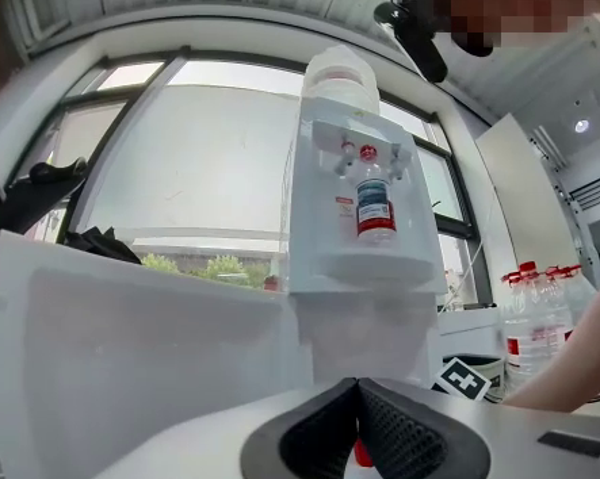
Point (532,181) has a depth from the camera of 813 millimetres.
Point (537,252) lies at roughly 738 millimetres from the camera.
Checking point (346,195) against point (397,242), the one with less depth is point (397,242).
Between point (532,181) and point (327,324), the distance is 1656 millimetres.
From where the picture was taken, point (327,324) is about 276 millimetres away.
In the real scene, point (397,242) and point (500,141) are separated by 1774 millimetres, point to point.
